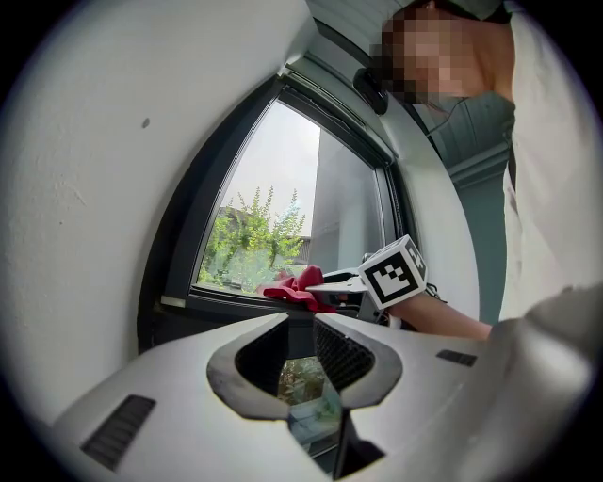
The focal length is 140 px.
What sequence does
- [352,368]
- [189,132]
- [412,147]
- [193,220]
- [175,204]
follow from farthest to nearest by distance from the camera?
1. [412,147]
2. [193,220]
3. [175,204]
4. [189,132]
5. [352,368]

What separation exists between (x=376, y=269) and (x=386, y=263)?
0.59 inches

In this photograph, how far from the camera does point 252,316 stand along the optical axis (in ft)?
0.598

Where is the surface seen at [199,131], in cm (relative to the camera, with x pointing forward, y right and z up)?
(12.9, -12.7, 14.1)

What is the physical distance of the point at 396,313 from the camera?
17.6 cm

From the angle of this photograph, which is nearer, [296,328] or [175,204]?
[175,204]

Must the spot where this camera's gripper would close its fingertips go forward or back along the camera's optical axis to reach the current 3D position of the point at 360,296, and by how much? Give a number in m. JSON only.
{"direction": "forward", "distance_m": 0.083}

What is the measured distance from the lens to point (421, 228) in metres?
0.519

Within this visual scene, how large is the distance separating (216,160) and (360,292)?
302mm

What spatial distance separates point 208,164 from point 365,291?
0.300 m

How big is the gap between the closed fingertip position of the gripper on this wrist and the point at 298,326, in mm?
148

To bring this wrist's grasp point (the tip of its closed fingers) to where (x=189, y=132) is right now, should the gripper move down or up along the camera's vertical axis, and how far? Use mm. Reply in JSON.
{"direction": "up", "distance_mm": 177}

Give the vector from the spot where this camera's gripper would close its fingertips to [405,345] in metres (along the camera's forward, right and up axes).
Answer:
(-0.063, 0.040, 0.007)

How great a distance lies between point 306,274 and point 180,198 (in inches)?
9.33

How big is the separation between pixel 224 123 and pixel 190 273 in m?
0.253

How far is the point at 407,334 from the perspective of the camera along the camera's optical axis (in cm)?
5.5

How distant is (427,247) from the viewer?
1.576 feet

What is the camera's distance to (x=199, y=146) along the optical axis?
149 millimetres

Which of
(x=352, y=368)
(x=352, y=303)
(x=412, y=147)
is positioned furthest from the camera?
(x=412, y=147)

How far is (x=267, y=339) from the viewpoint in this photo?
72 mm

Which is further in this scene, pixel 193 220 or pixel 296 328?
pixel 296 328

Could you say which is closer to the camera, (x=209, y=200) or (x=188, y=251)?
(x=188, y=251)

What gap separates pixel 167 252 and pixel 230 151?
0.646ft

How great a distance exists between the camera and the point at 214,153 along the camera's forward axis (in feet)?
0.629

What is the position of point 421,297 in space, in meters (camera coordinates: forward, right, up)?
(0.150, 0.164, -0.074)

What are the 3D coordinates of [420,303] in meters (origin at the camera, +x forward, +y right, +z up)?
(0.149, 0.163, -0.082)

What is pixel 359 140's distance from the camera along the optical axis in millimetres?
562
